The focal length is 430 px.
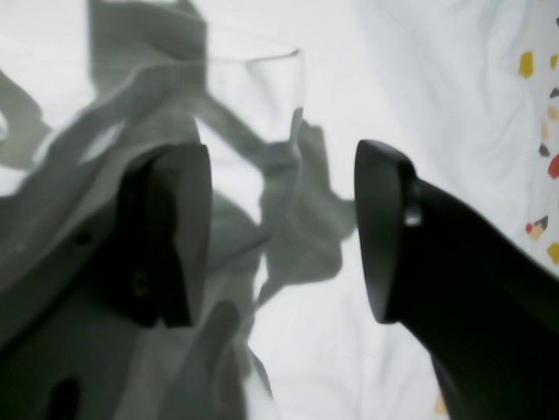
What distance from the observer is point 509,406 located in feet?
0.211

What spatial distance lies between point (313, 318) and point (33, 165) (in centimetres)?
13.2

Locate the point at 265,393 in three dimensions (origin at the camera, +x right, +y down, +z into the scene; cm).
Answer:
(-0.6, 8.1, 19.6)

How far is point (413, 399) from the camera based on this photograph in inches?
8.97

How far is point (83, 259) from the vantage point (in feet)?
0.246

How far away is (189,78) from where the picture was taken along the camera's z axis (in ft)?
0.542

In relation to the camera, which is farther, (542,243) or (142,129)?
(542,243)

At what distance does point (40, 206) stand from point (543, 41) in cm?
25.7

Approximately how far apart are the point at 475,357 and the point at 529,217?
8.05 inches

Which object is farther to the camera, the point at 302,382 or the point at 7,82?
the point at 302,382

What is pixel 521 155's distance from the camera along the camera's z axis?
0.233 m

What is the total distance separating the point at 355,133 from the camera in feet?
0.633

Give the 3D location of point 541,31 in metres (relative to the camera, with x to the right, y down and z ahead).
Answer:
(0.142, -0.097, 0.225)

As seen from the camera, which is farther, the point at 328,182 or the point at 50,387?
the point at 328,182

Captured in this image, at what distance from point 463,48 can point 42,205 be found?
201 millimetres

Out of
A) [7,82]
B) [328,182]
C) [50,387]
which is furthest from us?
[328,182]

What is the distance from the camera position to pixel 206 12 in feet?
0.530

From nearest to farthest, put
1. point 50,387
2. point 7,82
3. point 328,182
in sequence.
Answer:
point 50,387
point 7,82
point 328,182

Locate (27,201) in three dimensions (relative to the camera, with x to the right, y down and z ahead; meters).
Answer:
(-0.088, -0.003, 0.149)

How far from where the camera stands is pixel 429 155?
21.0cm

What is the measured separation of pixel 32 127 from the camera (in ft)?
0.475

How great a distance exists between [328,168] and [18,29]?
12.8cm

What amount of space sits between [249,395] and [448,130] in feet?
0.513
